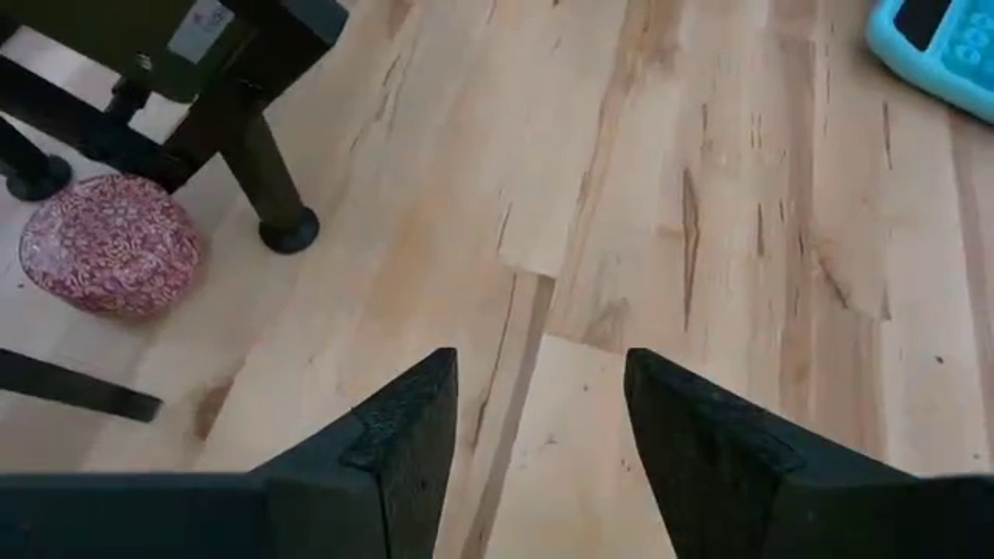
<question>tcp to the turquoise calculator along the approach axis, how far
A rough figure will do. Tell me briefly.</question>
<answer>10 inches ahead.</answer>
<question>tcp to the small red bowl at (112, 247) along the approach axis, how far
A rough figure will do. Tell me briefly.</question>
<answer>4 inches ahead.</answer>
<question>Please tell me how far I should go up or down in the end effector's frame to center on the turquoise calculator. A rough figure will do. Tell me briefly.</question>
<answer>Target offset 4 inches up.</answer>
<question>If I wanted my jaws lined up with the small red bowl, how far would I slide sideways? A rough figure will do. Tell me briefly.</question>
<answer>Should be 7 inches to the left.</answer>
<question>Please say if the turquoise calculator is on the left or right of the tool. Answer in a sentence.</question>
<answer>For the turquoise calculator, it's right.</answer>
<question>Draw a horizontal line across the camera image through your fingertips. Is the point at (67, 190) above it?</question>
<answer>Yes.</answer>
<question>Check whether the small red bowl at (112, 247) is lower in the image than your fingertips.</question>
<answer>No.</answer>
